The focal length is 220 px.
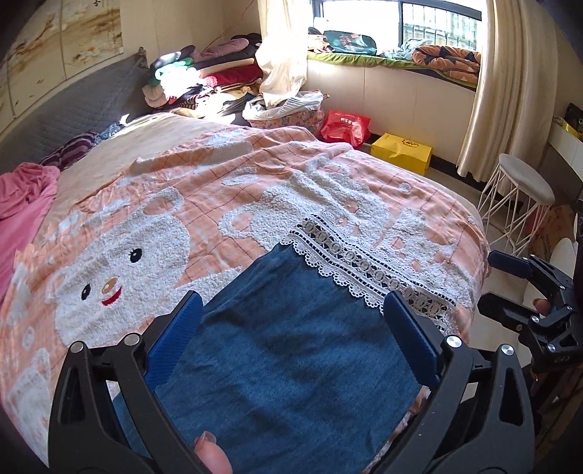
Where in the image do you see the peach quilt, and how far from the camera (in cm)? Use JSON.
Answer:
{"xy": [164, 204], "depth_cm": 36.4}

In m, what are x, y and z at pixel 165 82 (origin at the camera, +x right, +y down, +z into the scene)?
(-0.893, -1.073, 1.147)

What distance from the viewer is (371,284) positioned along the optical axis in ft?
0.704

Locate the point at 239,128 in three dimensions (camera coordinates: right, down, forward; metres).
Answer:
(-0.160, -0.329, 0.642)

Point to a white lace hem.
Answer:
[364, 262]

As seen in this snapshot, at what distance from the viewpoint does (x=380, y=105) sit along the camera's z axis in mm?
1304

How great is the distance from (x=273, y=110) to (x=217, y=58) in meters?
0.729

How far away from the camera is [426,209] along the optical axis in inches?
12.12

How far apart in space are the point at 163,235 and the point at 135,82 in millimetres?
1899

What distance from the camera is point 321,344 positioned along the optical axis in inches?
7.00

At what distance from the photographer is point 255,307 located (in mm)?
202

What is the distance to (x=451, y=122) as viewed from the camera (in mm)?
1021

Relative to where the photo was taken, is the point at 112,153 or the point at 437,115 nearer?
the point at 112,153

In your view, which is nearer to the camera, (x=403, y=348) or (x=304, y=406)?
(x=403, y=348)

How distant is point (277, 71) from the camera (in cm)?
138.8

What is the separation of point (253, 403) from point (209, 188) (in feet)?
1.147

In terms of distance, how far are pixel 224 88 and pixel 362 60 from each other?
1028 millimetres

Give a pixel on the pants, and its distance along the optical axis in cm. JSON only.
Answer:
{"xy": [291, 346], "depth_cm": 17.8}

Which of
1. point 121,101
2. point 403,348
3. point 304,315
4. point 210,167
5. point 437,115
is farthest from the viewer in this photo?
point 121,101

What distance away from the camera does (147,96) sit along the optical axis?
1326mm
